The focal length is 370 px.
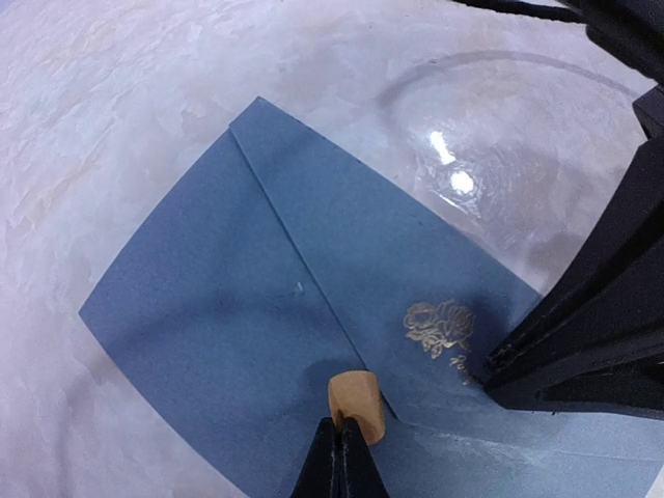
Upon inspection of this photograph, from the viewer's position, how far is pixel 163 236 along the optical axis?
12.4 cm

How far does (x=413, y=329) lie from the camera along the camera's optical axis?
0.356 feet

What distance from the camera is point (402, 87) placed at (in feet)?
0.446

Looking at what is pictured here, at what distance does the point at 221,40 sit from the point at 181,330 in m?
0.133

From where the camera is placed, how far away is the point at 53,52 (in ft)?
0.552

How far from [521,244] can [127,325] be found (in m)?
0.141

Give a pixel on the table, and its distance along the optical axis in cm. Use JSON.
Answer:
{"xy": [103, 104], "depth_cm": 14.7}

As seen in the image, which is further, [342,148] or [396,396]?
[342,148]

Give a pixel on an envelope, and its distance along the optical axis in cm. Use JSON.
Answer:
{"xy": [206, 312], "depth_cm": 11.5}

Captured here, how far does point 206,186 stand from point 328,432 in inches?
3.67

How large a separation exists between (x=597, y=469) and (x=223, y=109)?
0.654ft

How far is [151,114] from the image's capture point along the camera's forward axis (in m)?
0.141

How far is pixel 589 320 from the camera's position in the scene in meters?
0.062

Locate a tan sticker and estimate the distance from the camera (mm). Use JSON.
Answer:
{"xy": [356, 403], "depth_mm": 96}

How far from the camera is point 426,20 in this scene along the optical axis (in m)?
0.148

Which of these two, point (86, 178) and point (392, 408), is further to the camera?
point (86, 178)

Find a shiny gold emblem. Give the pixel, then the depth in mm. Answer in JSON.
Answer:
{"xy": [439, 328], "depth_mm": 108}

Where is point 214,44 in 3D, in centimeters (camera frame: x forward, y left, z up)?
(15.1, 5.7, 9.9)

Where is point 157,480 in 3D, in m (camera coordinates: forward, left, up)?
(0.099, 0.061, -0.080)

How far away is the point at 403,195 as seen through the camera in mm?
122

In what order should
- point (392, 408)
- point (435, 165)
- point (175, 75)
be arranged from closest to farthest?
point (392, 408), point (435, 165), point (175, 75)
